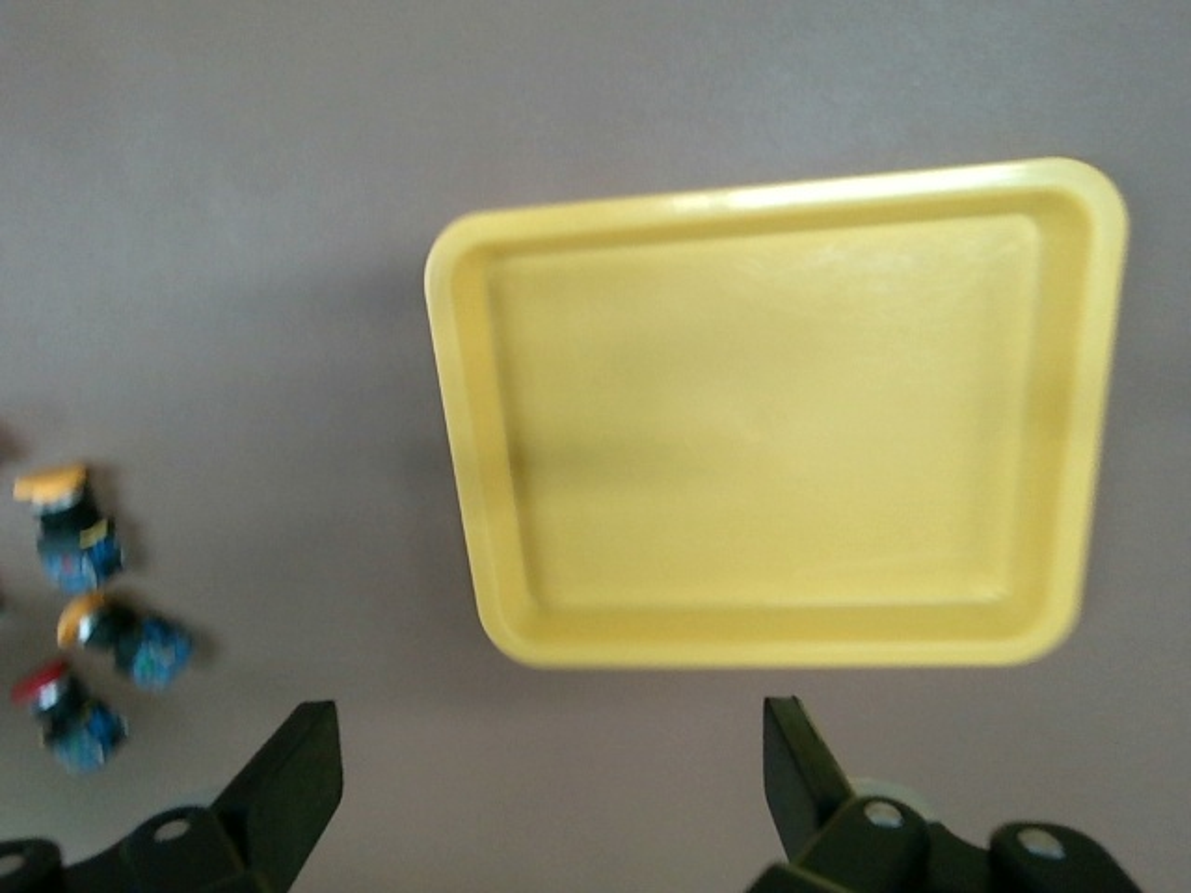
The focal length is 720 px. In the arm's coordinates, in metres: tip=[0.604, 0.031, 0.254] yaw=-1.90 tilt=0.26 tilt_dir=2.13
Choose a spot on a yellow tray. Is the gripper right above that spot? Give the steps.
Yellow tray: at (468, 428)
Going straight down, the gripper lands at: (651, 413)
Error right in the picture ≈ -0.099 m
Error up in the picture ≈ -0.005 m
Picture right, in the arm's axes = (cos(yaw), sin(yaw)) = (cos(-1.90), sin(-1.90)) = (-0.323, -0.946)
Picture up, in the arm's axes = (-sin(yaw), cos(yaw)) = (0.946, -0.323)
Move = error right * picture right + error up * picture up = -0.099 * (-0.323, -0.946) + (-0.005) * (0.946, -0.323) = (0.027, 0.095) m
New position = tip + move = (0.604, 0.031) + (0.027, 0.095) = (0.631, 0.126) m
Length of the move = sqrt(0.027^2 + 0.095^2) = 0.099 m
Lined up (within 0.02 m)? 0.099 >= 0.02, so no
